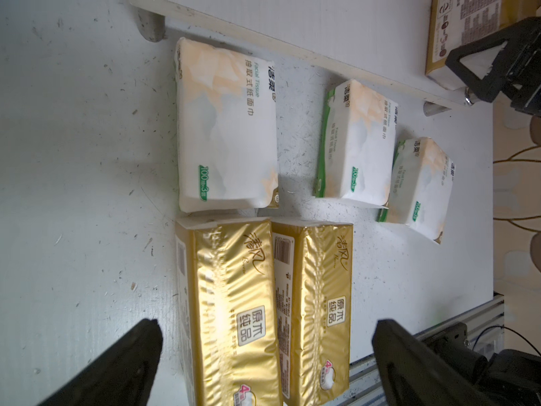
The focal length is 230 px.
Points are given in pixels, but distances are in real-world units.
Between the spot at pixel (x=133, y=238) and the spot at pixel (x=460, y=246), the distance is 59.8 cm.
The spot at pixel (x=23, y=59) appears at a camera distance of 17.4 cm.
From where the picture was taken, the spot at pixel (x=197, y=310) is about 15.9 cm away.
